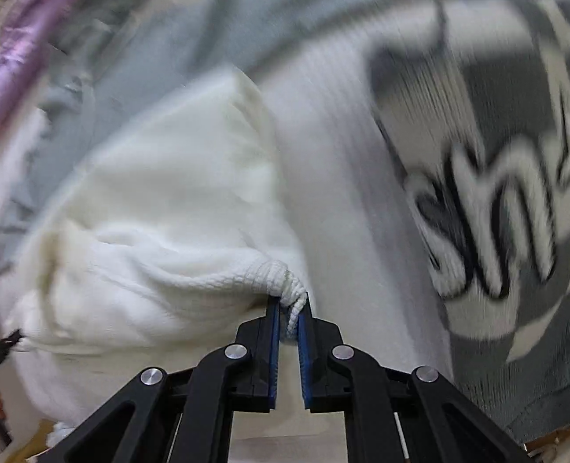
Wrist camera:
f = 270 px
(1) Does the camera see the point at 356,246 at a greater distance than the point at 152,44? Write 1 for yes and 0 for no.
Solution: 0
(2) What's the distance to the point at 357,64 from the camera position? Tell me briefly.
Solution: About 224 millimetres from the camera.
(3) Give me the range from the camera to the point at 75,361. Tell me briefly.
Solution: I'd estimate 206 millimetres.
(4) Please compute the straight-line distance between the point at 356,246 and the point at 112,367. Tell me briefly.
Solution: That's roughly 261 millimetres.
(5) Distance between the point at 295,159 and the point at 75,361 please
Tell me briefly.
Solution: Around 326 millimetres.
